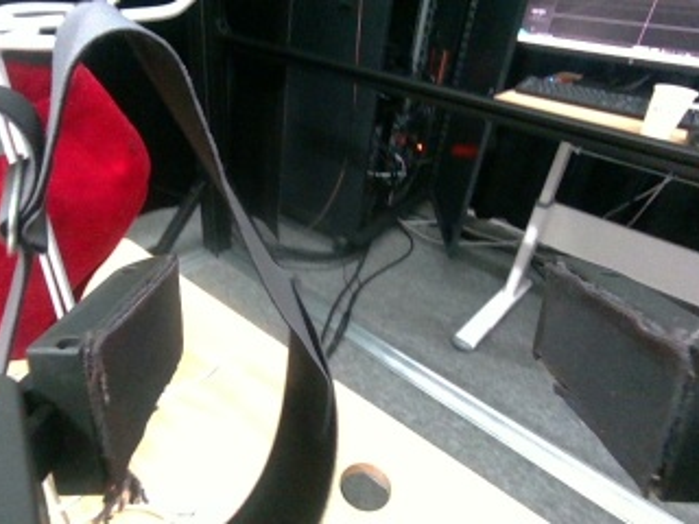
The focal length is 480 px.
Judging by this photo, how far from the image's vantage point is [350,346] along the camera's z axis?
1471mm

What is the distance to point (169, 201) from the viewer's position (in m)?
1.700

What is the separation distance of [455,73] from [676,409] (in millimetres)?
2037

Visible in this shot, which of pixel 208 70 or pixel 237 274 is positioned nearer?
pixel 208 70

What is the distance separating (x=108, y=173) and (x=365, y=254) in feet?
5.450

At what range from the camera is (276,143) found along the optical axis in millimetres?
1594

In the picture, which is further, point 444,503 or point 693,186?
point 693,186

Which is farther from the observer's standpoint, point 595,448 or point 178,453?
point 595,448

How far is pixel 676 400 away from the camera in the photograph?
70mm

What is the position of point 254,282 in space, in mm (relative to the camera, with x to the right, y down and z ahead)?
(-338, 73, 1659)

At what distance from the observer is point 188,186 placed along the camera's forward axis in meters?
1.713

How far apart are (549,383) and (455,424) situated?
360 mm

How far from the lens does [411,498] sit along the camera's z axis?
455mm

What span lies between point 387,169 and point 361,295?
55.1 cm

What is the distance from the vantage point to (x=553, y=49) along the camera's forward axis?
52.49 inches

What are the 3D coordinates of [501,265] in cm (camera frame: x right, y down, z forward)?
(60.2, 1.3, 195.2)

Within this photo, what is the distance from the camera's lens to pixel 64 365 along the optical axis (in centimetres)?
6.0
